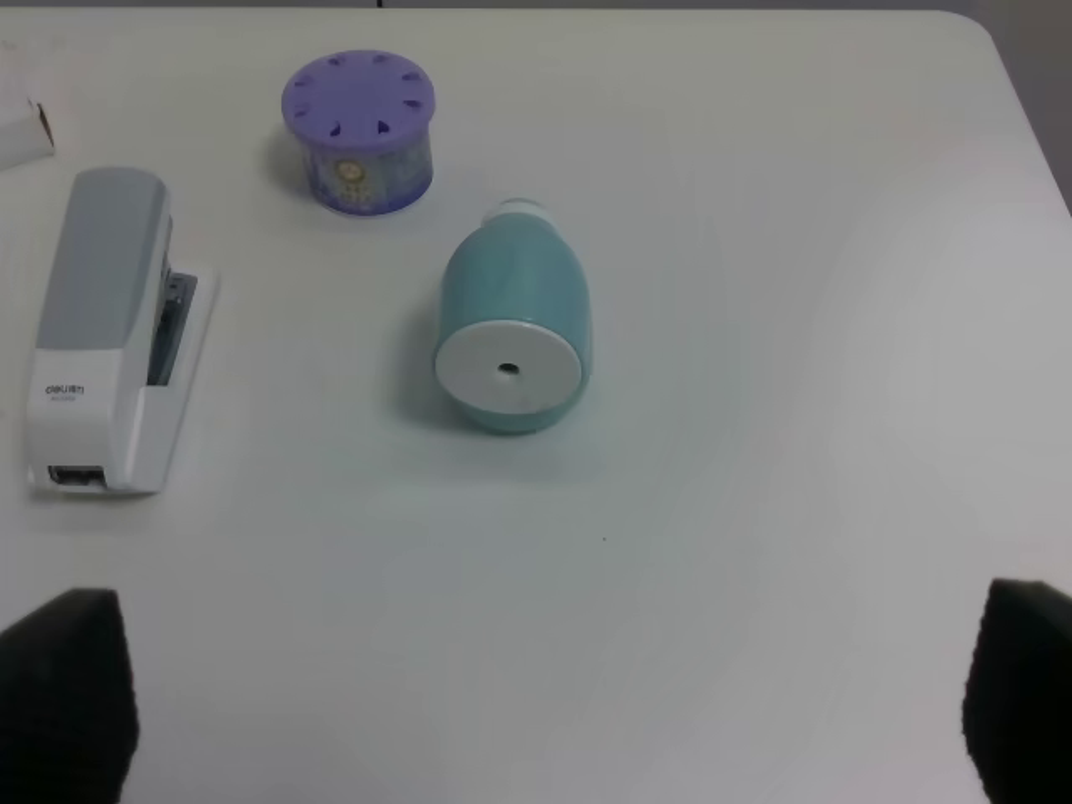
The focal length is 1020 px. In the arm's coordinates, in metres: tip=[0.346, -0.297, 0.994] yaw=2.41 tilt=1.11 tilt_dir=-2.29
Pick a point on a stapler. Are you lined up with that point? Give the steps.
Stapler: pixel (116, 327)
Going straight down, the gripper lands: below the picture
Error right in the picture ≈ -0.158 m
Error up in the picture ≈ 0.226 m
Picture right, in the arm's axes = (cos(yaw), sin(yaw)) = (cos(2.41), sin(2.41)) = (-0.744, 0.668)
Picture up, in the arm's axes = (-sin(yaw), cos(yaw)) = (-0.668, -0.744)
Move = error right * picture right + error up * picture up = -0.158 * (-0.744, 0.668) + 0.226 * (-0.668, -0.744) = (-0.033, -0.274) m
Target = tip + move = (0.346, -0.297) + (-0.033, -0.274) = (0.313, -0.571) m
Distance to move = sqrt((-0.033)^2 + (-0.274)^2) = 0.276 m
Lined up (within 0.02 m)? 0.276 >= 0.02, so no
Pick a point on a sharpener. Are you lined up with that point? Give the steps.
Sharpener: pixel (511, 327)
Going straight down, the gripper lands: below the picture
Error right in the picture ≈ -0.008 m
Error up in the picture ≈ 0.221 m
Picture right, in the arm's axes = (cos(yaw), sin(yaw)) = (cos(2.41), sin(2.41)) = (-0.744, 0.668)
Picture up, in the arm's axes = (-sin(yaw), cos(yaw)) = (-0.668, -0.744)
Move = error right * picture right + error up * picture up = -0.008 * (-0.744, 0.668) + 0.221 * (-0.668, -0.744) = (-0.142, -0.170) m
Target = tip + move = (0.346, -0.297) + (-0.142, -0.170) = (0.204, -0.467) m
Distance to move = sqrt((-0.142)^2 + (-0.170)^2) = 0.222 m
Lined up (within 0.02 m)? 0.222 >= 0.02, so no
